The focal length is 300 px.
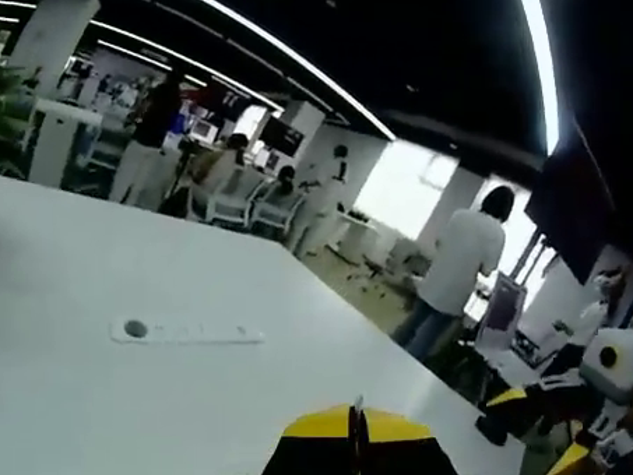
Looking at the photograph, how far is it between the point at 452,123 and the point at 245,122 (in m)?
4.651

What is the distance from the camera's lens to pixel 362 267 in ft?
15.941

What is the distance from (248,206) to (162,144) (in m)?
1.097

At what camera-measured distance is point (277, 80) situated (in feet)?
18.966

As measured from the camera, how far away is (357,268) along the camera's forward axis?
4867 mm

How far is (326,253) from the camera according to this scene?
5035 millimetres

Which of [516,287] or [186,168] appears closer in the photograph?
[516,287]

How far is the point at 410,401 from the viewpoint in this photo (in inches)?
21.59

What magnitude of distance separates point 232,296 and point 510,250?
183.86 inches

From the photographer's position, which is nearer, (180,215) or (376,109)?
(180,215)

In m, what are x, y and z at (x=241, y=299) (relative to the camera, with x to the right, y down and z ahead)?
(-0.180, 0.142, 0.672)

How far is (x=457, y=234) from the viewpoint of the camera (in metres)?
1.809

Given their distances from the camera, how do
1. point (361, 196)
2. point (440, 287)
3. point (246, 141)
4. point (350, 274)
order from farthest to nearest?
point (361, 196), point (350, 274), point (246, 141), point (440, 287)

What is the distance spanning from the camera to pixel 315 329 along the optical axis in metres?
0.704

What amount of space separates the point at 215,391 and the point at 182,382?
5.2cm

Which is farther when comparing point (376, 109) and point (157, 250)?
point (376, 109)

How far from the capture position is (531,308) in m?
3.202

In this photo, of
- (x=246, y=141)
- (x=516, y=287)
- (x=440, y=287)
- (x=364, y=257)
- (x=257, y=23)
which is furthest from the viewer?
(x=364, y=257)

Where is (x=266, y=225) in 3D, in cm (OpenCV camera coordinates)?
(-59.7, -14.6, 348.0)

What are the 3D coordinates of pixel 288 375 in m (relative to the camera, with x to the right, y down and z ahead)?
(-0.055, 0.242, 0.486)

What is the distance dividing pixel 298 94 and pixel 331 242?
3.633m

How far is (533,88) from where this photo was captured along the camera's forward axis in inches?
85.18

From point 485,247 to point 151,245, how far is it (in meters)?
1.819
